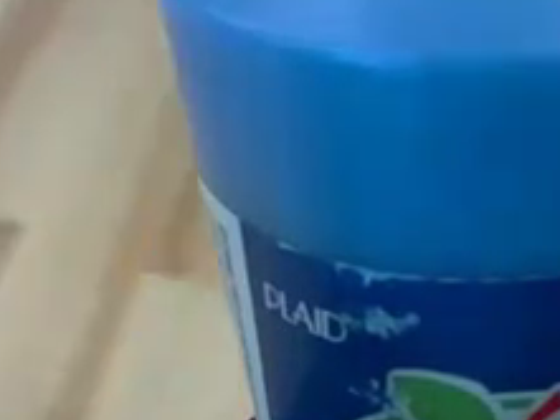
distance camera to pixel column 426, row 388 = 0.062 m
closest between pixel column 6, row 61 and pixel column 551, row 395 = pixel column 551, row 395
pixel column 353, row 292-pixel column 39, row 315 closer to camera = pixel column 353, row 292
